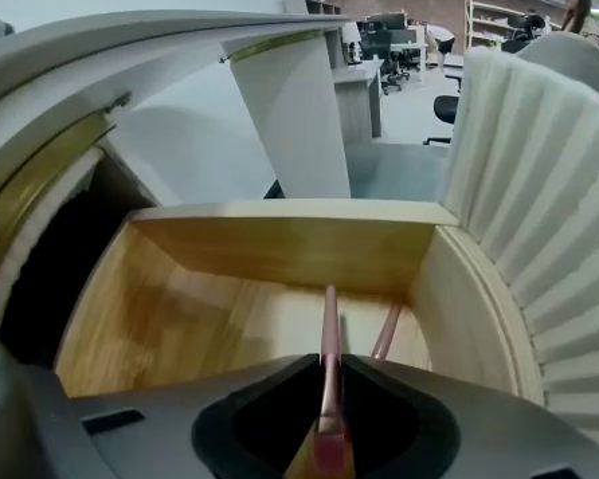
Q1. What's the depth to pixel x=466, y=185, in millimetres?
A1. 61

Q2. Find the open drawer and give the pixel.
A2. x=284, y=244

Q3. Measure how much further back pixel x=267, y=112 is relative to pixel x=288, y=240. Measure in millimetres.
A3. 395

